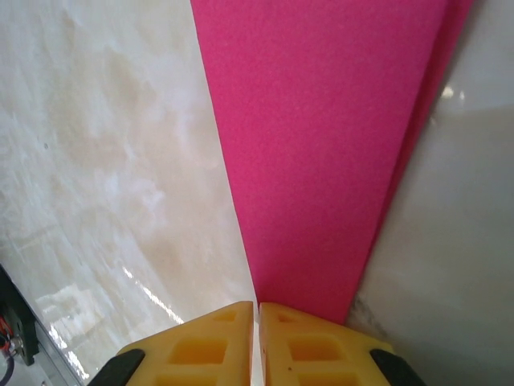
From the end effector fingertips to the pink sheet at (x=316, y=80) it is 2.6 inches.
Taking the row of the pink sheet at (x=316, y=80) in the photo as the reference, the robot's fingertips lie below it.
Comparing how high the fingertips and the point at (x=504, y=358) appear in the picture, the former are higher.
